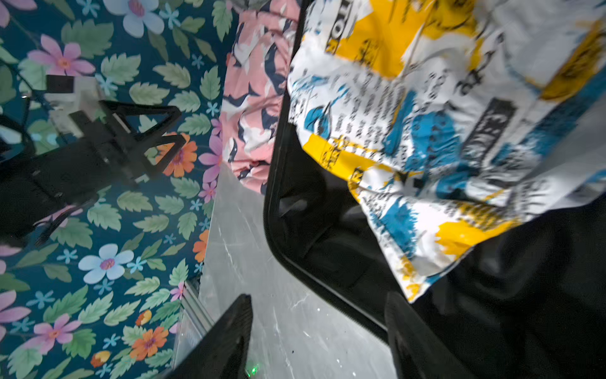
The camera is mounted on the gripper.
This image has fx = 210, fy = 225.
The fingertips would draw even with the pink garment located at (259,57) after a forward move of 376 millimeters.
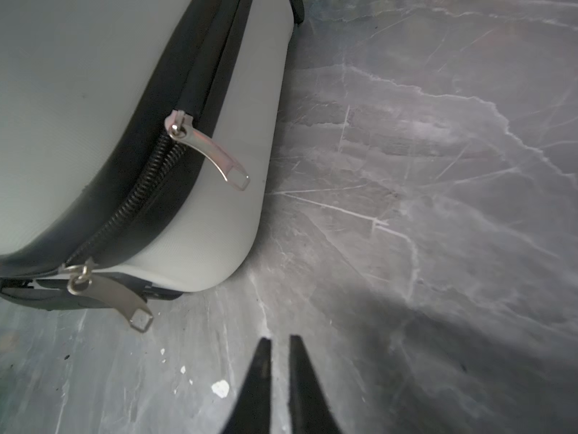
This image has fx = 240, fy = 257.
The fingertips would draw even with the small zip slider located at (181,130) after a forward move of 43 millimeters.
